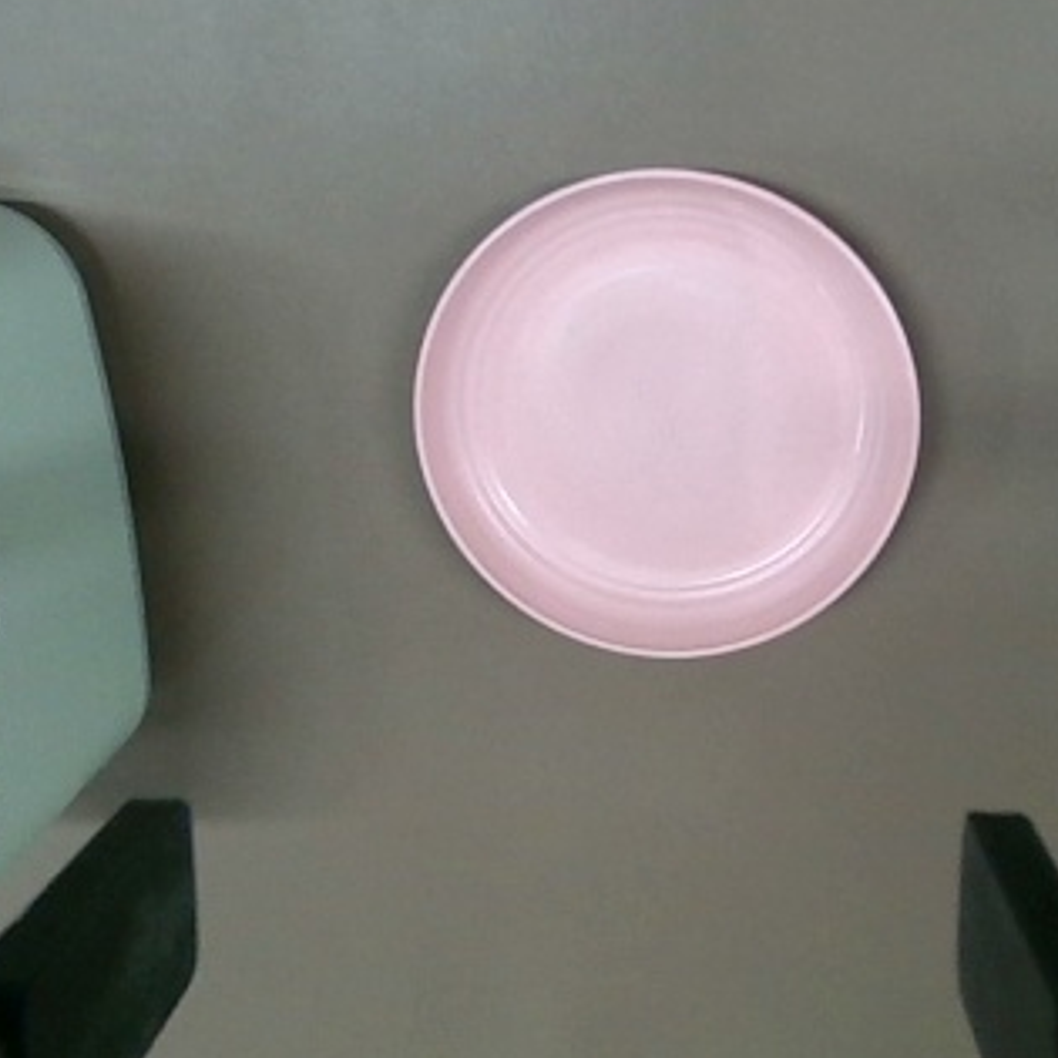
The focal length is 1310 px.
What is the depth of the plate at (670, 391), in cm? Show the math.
Physical size ≈ 19.8 cm
Opposite edges: (418, 413), (918, 413)
Size in the image = 918 - 418 = 500 px
Depth = focal length · physical size / size in the image = 1310 · 19.8 / 500 = 51.9 cm
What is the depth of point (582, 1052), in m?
0.612
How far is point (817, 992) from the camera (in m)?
0.593
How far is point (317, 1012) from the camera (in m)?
0.620
